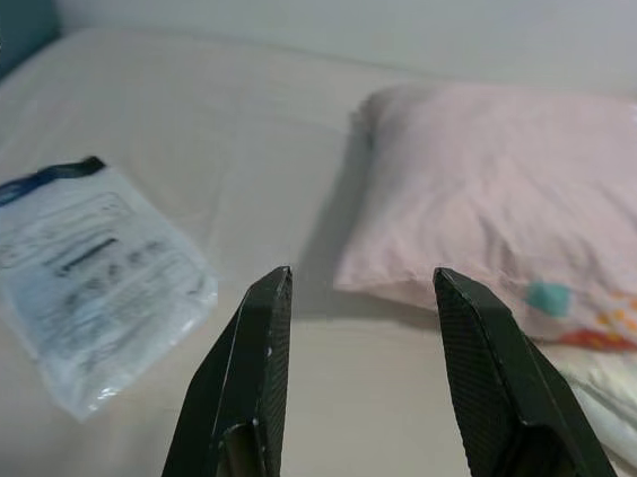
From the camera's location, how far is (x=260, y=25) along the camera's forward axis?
853 mm

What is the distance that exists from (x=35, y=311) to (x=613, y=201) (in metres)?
0.534

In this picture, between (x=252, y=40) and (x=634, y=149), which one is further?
(x=252, y=40)

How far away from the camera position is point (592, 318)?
0.371 metres

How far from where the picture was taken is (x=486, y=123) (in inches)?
18.15

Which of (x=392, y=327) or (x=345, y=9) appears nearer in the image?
(x=392, y=327)

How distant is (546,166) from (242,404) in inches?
16.27

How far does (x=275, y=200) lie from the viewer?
1.890ft

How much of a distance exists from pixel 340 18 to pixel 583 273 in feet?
2.149

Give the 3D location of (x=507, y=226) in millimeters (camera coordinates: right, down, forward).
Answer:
(154, -10, 374)

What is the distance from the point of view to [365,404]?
0.408 meters

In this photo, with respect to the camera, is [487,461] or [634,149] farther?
[634,149]

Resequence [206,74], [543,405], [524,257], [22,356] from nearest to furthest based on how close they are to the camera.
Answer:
[543,405]
[524,257]
[22,356]
[206,74]

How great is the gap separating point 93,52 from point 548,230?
0.803 meters

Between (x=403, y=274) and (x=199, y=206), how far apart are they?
0.294 meters

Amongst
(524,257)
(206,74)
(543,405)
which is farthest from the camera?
(206,74)

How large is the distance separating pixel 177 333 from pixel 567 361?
1.126ft

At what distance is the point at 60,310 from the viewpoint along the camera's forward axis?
0.449 m

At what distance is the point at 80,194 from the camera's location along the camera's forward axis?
55.8 centimetres

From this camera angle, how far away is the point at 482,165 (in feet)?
1.333

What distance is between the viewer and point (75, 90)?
2.443 feet

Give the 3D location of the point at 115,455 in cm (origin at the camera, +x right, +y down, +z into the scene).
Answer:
(-15.8, 16.9, 37.0)

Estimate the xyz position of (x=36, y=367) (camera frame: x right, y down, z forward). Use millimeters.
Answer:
(-245, 112, 412)
